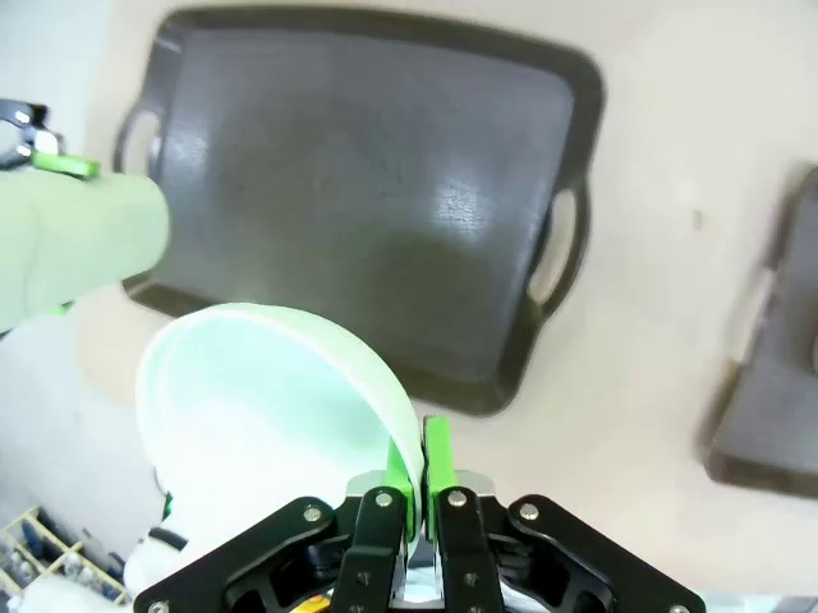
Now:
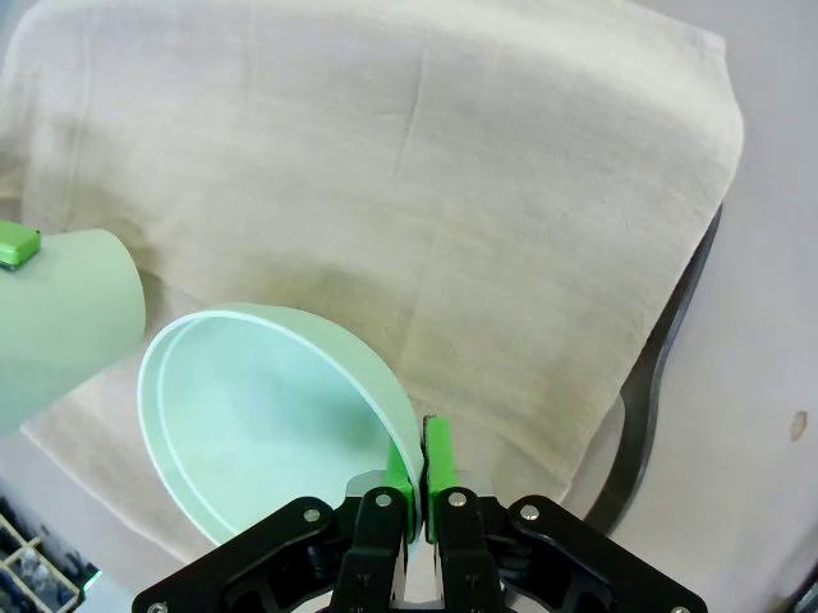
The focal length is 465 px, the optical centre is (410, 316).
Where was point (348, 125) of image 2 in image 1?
[411, 74]
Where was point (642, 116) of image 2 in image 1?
[559, 54]
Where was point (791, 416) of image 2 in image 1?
[690, 213]
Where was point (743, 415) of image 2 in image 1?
[655, 211]
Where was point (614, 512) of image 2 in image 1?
[580, 252]
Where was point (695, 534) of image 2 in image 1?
[648, 297]
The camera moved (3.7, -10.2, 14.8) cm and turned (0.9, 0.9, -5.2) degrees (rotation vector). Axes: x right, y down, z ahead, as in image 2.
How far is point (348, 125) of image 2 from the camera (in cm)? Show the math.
In image 1: (411, 74)
Lens distortion: too large to triangulate
Depth ~ 17.5 cm
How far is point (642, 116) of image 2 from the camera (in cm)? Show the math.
In image 1: (559, 54)
Lens distortion: too large to triangulate
Depth ~ 13.5 cm
